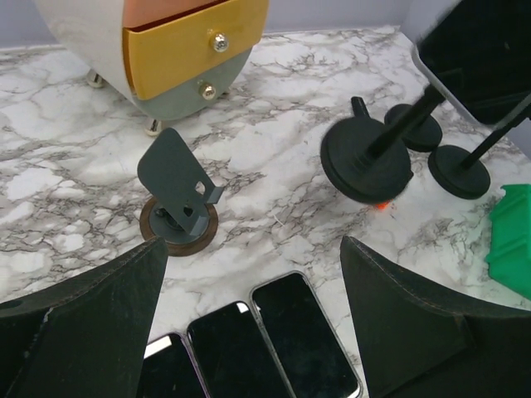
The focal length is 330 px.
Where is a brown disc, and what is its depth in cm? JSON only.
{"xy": [176, 250], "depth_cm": 37.9}
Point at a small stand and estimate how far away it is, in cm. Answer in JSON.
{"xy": [181, 215], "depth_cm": 32.9}
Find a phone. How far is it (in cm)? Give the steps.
Pixel: (310, 352)
Opposite edges: (277, 355), (333, 329)
Size in pixels = √((333 - 277)² + (355 - 329)²) = 62 px
Actual size ≈ 7.0 cm
Depth = focal length × actual size / size in pixels = 330 × 7.0 / 62 = 37.3 cm
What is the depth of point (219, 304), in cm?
36.2
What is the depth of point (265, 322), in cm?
35.3
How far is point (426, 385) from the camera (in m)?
0.073
